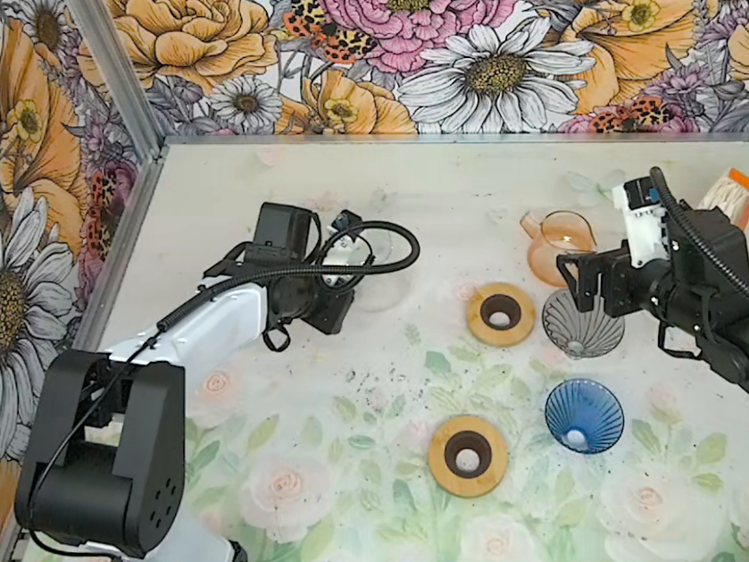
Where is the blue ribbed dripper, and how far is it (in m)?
(585, 416), 0.883 m
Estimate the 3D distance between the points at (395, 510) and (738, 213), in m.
0.639
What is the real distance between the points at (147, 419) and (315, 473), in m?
0.444
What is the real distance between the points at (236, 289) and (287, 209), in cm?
14.2
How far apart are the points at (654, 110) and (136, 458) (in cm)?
103.5
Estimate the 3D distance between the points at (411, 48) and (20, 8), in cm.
55.6
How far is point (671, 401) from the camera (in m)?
0.920
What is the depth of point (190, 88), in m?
1.193
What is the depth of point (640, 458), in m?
0.871
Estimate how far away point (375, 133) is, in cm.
128.0
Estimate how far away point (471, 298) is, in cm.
101.7
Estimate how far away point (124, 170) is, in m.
1.194
